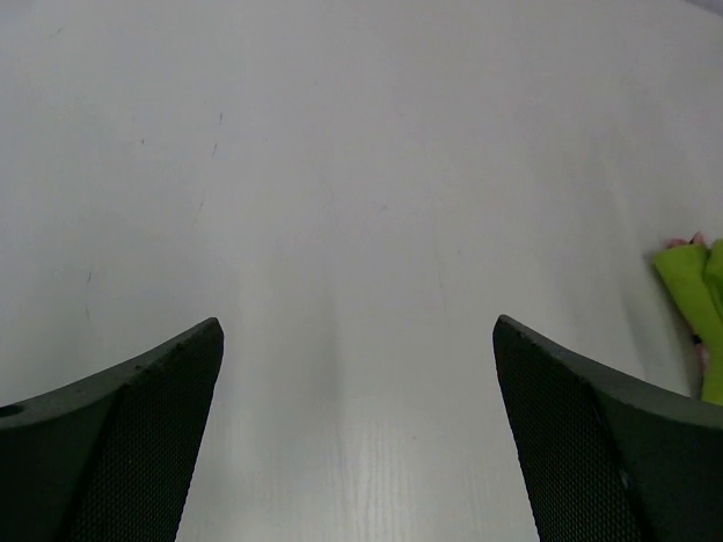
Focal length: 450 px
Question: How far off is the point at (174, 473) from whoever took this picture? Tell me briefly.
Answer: Roughly 0.112 meters from the viewpoint.

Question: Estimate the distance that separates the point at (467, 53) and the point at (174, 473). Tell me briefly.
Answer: The distance is about 0.437 meters.

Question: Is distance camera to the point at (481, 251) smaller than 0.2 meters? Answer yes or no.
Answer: no

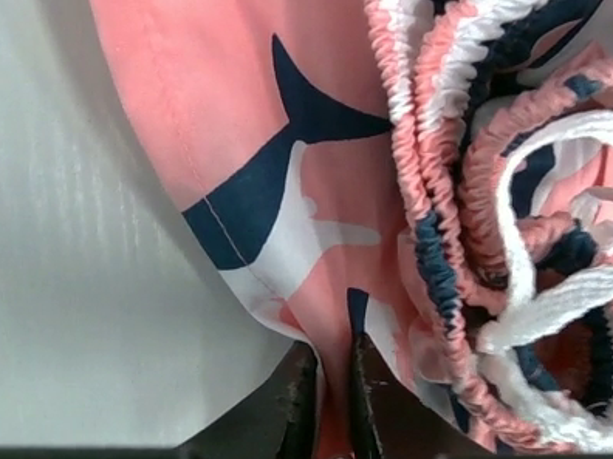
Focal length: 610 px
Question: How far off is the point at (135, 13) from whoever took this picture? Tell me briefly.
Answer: Roughly 0.116 meters from the viewpoint.

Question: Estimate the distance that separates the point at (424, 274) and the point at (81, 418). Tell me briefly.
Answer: The distance is about 0.080 meters.

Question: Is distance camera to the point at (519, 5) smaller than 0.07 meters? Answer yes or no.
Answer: no

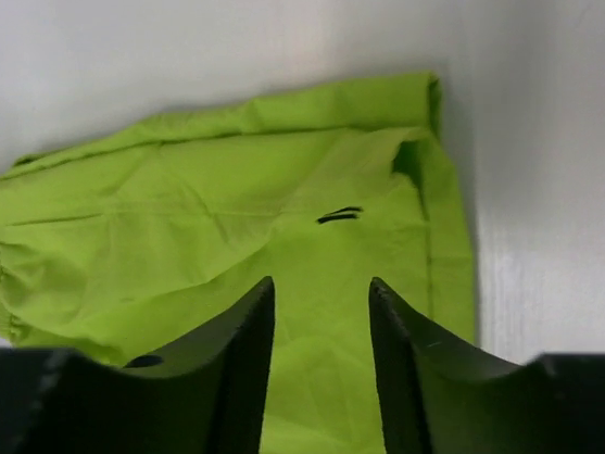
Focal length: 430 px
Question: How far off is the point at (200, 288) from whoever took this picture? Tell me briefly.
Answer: Roughly 0.331 meters from the viewpoint.

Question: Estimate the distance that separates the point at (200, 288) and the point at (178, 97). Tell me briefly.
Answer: The distance is about 0.151 meters.

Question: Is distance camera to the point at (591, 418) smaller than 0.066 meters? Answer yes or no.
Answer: yes

